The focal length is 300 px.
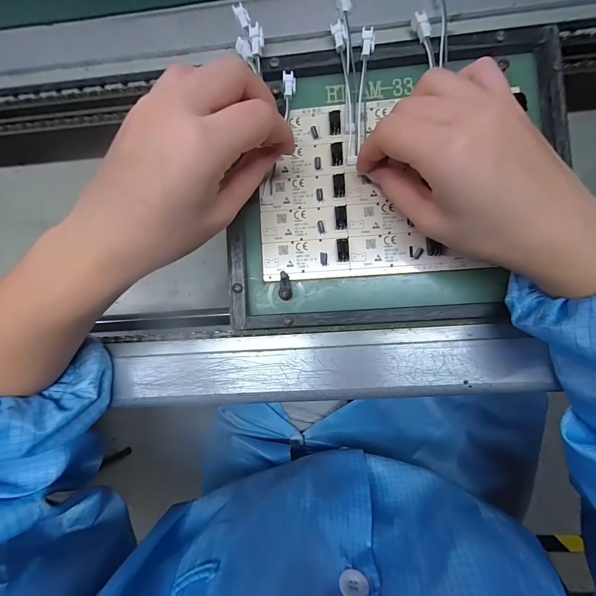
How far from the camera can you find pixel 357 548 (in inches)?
9.05

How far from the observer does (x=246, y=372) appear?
0.707ft

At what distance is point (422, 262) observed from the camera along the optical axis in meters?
0.219

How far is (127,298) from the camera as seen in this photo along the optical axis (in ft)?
1.123

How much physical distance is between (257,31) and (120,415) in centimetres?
116.0

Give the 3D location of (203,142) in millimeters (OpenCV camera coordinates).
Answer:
(-43, -71, 136)

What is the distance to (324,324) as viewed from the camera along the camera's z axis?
214 millimetres

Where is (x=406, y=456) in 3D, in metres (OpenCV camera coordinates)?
(0.142, 0.206, 0.392)

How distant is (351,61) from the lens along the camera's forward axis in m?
0.217

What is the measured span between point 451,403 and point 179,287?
39.7cm

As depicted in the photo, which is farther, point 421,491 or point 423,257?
point 421,491

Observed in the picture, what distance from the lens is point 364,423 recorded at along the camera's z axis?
1.366ft

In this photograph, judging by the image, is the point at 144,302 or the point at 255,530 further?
the point at 144,302

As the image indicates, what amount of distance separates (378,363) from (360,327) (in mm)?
29

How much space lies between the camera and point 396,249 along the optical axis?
0.724 ft

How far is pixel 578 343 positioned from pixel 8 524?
32.9cm

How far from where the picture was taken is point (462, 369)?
0.205m

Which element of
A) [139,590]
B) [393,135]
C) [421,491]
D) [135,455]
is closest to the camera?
[393,135]

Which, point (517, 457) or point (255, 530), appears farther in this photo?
point (517, 457)

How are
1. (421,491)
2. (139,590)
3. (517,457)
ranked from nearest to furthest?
(139,590) → (421,491) → (517,457)

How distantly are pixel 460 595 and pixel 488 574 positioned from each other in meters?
0.023

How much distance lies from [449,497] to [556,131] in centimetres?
28.6

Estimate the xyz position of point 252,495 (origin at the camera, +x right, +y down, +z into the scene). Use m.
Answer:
(-0.040, 0.171, 0.261)
